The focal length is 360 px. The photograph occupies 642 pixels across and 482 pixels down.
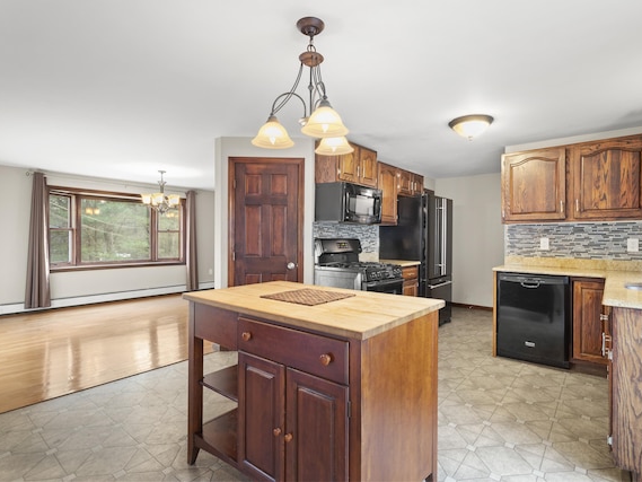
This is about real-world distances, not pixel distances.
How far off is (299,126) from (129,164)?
3132 mm

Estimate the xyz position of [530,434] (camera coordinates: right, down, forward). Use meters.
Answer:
(1.28, 1.17, 2.13)

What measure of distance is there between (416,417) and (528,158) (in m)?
3.22

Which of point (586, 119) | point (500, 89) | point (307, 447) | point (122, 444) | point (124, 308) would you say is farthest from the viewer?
point (124, 308)

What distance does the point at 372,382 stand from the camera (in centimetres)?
125

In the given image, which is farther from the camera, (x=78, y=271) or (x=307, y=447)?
(x=78, y=271)

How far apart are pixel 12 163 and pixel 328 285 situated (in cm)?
501

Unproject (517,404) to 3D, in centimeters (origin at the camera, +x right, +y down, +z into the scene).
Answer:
(141, 117, 252)

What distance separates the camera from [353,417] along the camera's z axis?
47.7 inches

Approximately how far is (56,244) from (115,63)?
16.3ft

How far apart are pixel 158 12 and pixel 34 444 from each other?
2.51 metres

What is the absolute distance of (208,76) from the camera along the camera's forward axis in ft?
8.02

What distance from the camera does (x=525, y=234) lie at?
4.02 m

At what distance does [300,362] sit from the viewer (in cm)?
136

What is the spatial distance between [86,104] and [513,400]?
13.4 ft

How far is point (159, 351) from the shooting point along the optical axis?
381cm

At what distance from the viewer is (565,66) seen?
7.25 feet

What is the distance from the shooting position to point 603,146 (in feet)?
10.8

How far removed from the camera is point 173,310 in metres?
5.82

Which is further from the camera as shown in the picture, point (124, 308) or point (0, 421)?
point (124, 308)

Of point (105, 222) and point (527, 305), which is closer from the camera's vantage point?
point (527, 305)

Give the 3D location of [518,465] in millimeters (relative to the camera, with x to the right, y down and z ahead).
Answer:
(1035, 1174, 1834)

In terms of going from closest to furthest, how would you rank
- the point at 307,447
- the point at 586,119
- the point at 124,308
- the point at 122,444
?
the point at 307,447 < the point at 122,444 < the point at 586,119 < the point at 124,308
